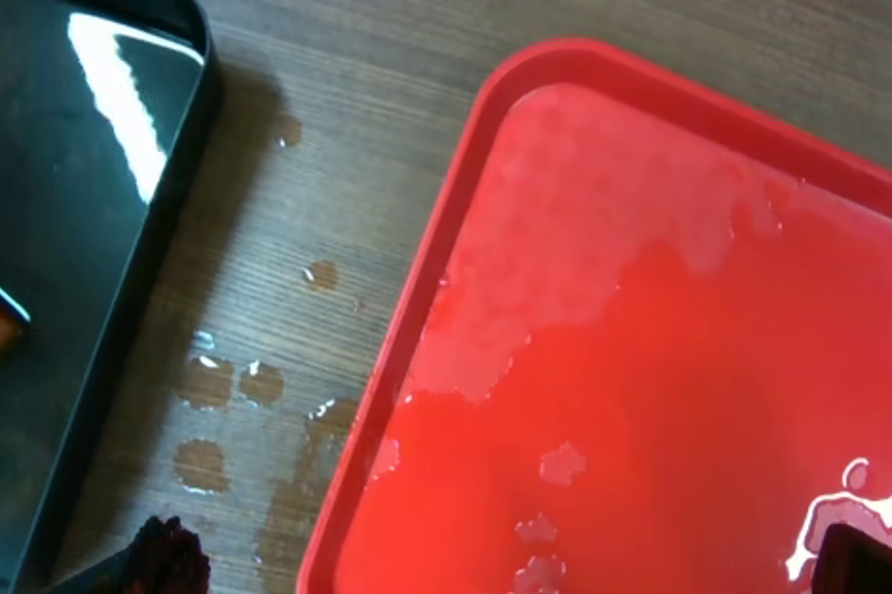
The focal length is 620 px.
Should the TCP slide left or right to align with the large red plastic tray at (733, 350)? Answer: right
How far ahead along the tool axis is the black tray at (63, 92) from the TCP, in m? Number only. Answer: 0.203
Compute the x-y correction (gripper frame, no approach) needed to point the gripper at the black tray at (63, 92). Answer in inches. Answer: left: 7.3, up: 2.1
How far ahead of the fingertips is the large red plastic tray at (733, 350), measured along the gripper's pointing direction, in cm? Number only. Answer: 19.0
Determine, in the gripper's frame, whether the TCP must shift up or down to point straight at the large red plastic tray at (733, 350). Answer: down
